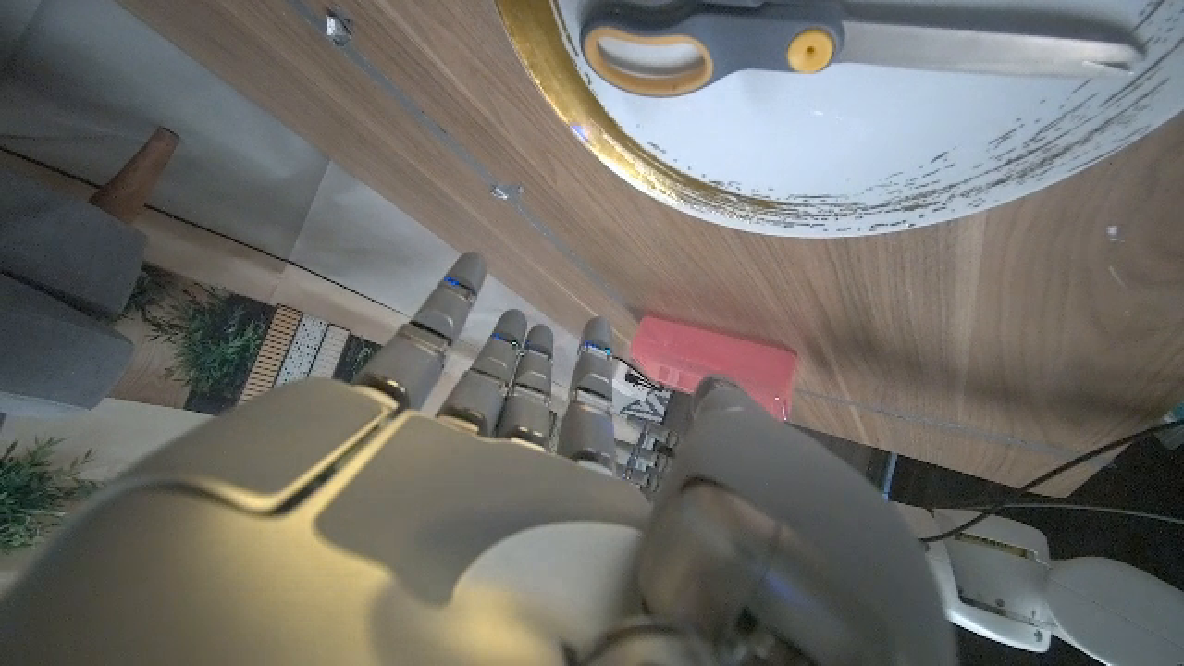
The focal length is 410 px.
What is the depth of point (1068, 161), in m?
0.163
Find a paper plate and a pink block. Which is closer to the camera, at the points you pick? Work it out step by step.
Paper plate: pixel (857, 148), depth ≈ 20.9 cm
Pink block: pixel (685, 352), depth ≈ 53.4 cm
Comparison: 20.9 < 53.4
Closer to the camera: paper plate
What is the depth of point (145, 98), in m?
0.442
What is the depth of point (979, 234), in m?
0.226
